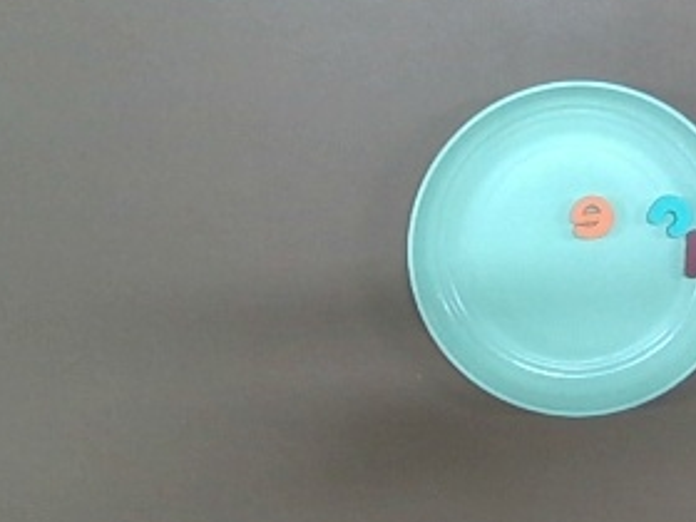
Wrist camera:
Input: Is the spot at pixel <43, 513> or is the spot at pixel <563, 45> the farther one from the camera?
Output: Comparing how far the spot at pixel <43, 513> and the spot at pixel <563, 45> are from the camera, the farther is the spot at pixel <43, 513>.
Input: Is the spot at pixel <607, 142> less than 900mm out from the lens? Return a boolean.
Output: True
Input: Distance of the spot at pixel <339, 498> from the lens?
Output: Along the camera's viewing axis, the spot at pixel <339, 498> is 619mm out.
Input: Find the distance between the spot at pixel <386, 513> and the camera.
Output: In camera coordinates, the spot at pixel <386, 513> has a depth of 616mm.
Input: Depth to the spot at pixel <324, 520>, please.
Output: By my estimate, the spot at pixel <324, 520> is 623mm from the camera.
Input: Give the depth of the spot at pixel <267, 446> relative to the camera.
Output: The camera is separated from the spot at pixel <267, 446> by 620mm.
